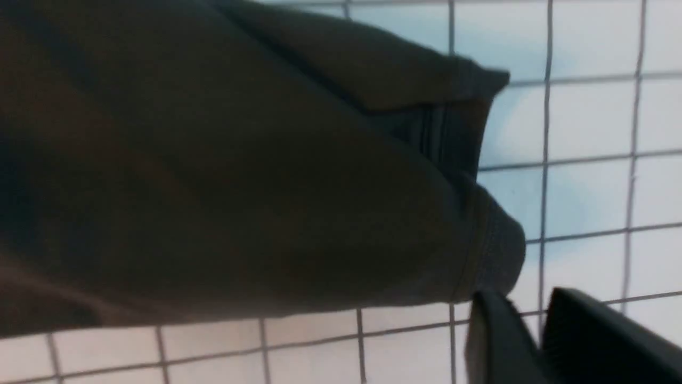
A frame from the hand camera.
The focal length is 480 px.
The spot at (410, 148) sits 20.1 cm from the camera.
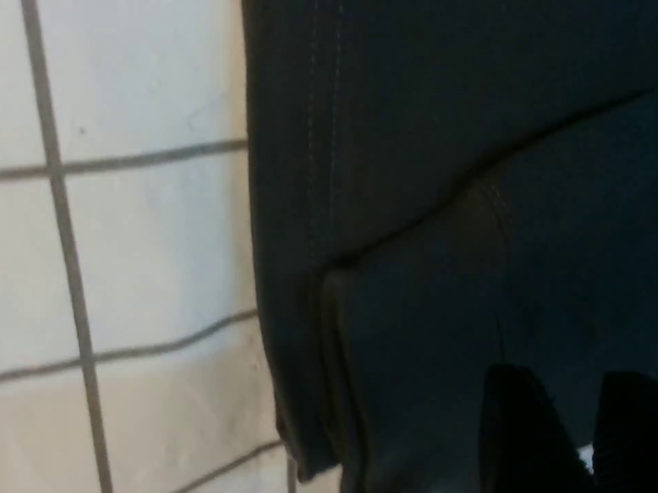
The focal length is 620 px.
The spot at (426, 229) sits 15.8 cm from the camera.
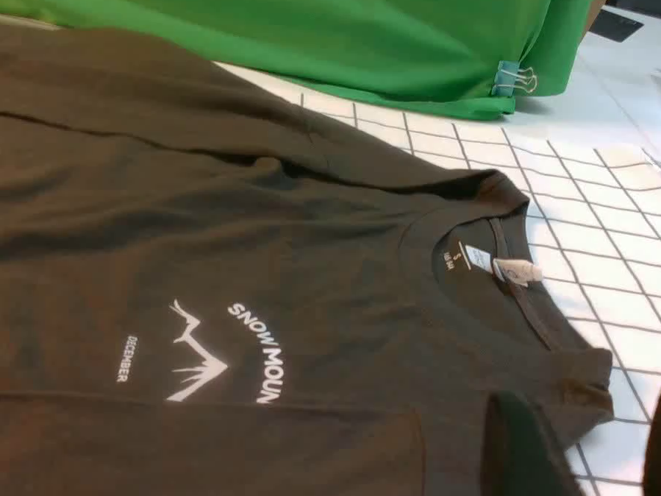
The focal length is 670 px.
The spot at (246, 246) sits 40.5 cm from the camera.
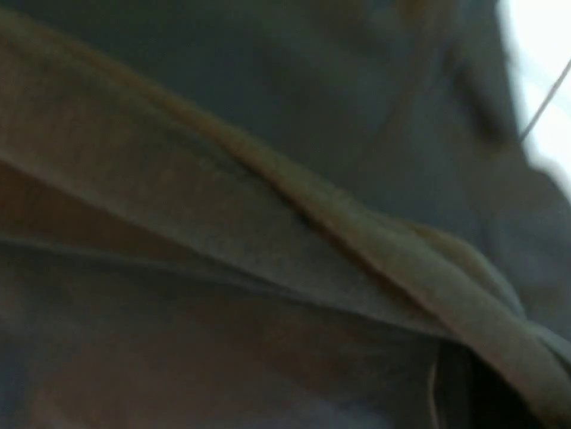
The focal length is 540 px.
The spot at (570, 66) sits 24.2 cm from the camera.
